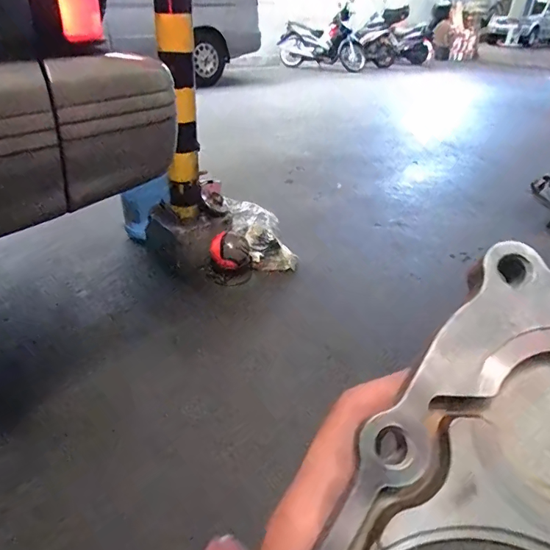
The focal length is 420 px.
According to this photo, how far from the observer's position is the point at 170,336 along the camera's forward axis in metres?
1.597

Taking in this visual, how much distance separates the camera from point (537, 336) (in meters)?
0.121

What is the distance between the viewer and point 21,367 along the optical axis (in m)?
1.194

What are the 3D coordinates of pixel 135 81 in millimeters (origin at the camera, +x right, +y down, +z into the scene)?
(-277, -385, 835)

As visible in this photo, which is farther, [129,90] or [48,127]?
[129,90]

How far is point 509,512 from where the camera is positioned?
0.358 ft

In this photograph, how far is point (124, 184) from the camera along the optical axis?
0.913 m

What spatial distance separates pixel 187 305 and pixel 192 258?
184 millimetres

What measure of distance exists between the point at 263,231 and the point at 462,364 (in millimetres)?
1495

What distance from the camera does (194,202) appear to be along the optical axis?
4.946ft

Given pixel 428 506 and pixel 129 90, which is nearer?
pixel 428 506

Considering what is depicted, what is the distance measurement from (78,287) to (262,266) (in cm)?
64.3

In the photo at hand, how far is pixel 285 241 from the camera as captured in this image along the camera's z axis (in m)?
2.814

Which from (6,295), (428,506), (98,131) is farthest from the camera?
(6,295)

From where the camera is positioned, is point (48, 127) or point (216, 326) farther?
point (216, 326)

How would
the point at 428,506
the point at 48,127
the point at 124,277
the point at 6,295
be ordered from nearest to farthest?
1. the point at 428,506
2. the point at 48,127
3. the point at 6,295
4. the point at 124,277

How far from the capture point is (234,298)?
5.244ft

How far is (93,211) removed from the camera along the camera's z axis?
1.722 m

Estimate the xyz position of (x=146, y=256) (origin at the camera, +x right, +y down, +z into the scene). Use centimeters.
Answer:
(-46.9, -6.8, 153.7)

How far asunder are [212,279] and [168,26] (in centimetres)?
81.9

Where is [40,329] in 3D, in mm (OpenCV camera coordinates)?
(-736, 172, 1323)

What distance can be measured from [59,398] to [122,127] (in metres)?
0.749

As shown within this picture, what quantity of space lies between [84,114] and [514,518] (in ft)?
2.870
